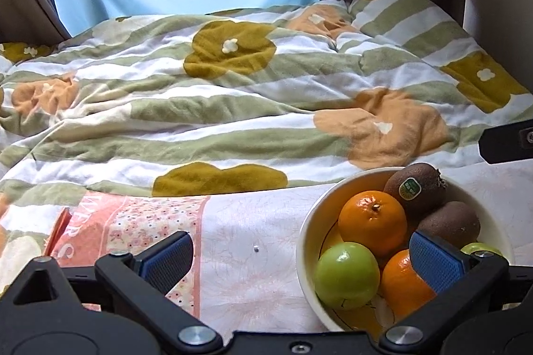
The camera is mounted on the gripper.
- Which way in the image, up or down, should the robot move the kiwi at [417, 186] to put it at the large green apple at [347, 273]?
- Down.
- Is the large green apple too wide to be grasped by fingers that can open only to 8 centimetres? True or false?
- False.
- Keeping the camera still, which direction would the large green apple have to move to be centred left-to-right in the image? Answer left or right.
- Left.
